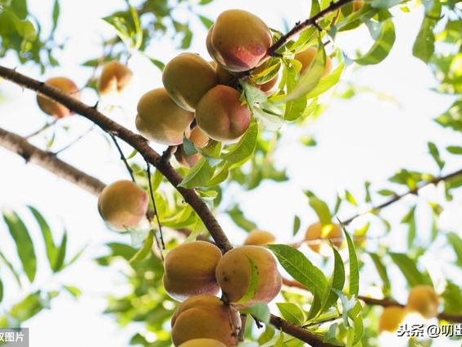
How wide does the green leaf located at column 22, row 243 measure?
2.4 centimeters
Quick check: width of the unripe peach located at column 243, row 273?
5.9 centimeters
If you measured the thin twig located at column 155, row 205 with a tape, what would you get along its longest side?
9.5 centimeters
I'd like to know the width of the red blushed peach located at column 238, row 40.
6.0 centimeters
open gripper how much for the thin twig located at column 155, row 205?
0.4 centimeters
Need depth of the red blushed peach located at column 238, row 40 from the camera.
79.8 centimeters
